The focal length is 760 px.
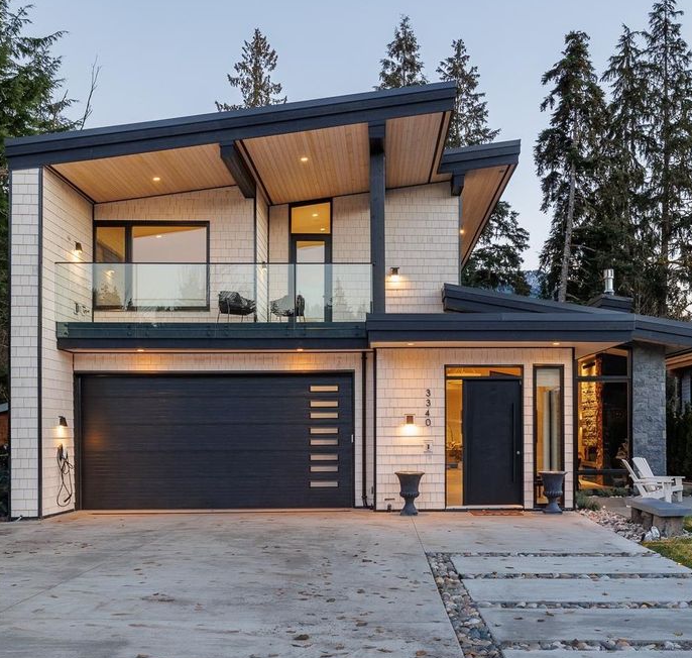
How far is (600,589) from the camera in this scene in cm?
698

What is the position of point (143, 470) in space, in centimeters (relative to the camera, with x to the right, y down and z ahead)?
(-341, 239, 1287)

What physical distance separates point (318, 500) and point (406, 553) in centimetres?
426

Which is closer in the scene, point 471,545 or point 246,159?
point 471,545

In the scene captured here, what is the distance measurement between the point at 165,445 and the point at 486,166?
776cm

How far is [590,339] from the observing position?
11.6m

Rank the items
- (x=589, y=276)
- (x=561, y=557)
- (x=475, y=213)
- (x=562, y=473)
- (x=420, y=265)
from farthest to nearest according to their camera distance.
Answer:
(x=589, y=276), (x=475, y=213), (x=420, y=265), (x=562, y=473), (x=561, y=557)

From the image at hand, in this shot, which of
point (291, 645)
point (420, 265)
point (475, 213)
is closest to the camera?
point (291, 645)

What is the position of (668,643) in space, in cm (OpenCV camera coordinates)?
(225, 220, 532)

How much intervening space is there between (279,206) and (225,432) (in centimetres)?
471

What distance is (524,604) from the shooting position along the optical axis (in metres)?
6.48

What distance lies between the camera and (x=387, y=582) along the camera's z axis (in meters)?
7.25

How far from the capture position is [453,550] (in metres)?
8.96

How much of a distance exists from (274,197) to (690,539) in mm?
9191

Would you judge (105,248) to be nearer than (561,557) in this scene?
No

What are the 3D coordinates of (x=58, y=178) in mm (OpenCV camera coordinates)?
(-4638, -2429, 12303)

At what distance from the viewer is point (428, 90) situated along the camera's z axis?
1214 centimetres

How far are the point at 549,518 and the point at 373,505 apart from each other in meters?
2.82

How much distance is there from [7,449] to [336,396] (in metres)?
5.68

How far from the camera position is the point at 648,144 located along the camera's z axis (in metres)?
30.1

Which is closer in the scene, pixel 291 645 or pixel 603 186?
pixel 291 645

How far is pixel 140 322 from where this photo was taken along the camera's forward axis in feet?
40.7

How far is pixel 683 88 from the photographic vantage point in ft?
98.7
